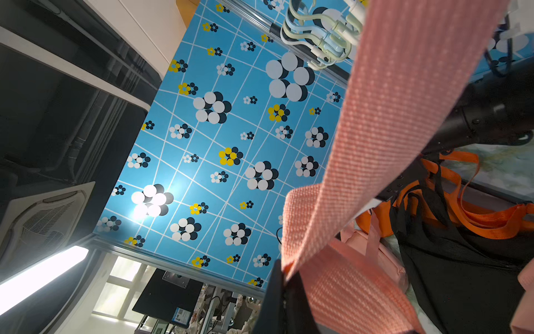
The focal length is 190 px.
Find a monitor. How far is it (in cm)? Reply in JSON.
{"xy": [162, 297], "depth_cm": 81.6}
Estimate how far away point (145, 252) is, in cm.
77.0
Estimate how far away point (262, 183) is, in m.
0.874
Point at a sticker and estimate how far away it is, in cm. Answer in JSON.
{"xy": [182, 315], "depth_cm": 81.0}
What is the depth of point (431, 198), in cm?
48.1
